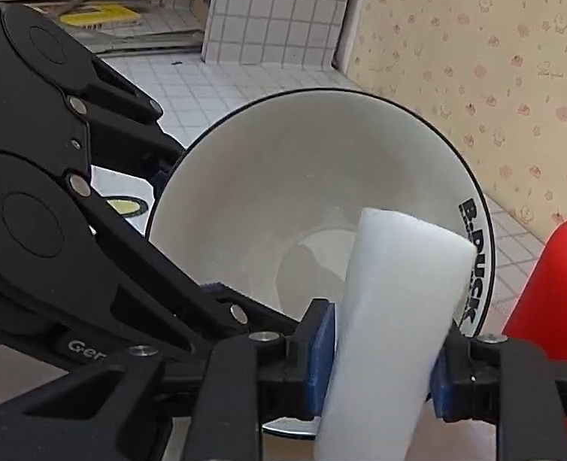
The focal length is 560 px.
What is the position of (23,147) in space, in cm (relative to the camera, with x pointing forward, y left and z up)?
(13.2, 6.7, 2.0)

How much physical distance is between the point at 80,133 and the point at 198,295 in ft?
0.197

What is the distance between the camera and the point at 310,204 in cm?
20.3

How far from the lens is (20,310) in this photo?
0.363ft

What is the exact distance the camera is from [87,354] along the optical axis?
0.410 ft

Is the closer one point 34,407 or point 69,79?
point 34,407

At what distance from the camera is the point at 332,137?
0.194m

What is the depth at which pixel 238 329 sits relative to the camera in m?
0.165

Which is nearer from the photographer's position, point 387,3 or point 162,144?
point 162,144

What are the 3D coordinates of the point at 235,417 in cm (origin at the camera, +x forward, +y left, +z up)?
(7.1, 0.7, -2.4)

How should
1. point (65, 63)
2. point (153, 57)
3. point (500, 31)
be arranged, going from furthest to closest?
point (153, 57), point (500, 31), point (65, 63)

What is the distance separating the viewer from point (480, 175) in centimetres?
38.3

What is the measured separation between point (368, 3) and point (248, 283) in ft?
1.218

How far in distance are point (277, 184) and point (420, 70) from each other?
0.905 feet

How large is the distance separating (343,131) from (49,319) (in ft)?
0.389

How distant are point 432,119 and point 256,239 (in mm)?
270

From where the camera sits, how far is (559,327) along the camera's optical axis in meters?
0.179

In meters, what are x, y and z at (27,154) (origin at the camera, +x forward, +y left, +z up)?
(0.132, 0.066, 0.018)

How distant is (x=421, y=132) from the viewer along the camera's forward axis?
0.180 metres

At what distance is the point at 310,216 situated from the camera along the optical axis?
203 millimetres

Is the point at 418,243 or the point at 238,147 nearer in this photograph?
the point at 418,243

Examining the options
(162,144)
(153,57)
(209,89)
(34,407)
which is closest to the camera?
(34,407)

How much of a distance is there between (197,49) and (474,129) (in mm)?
271
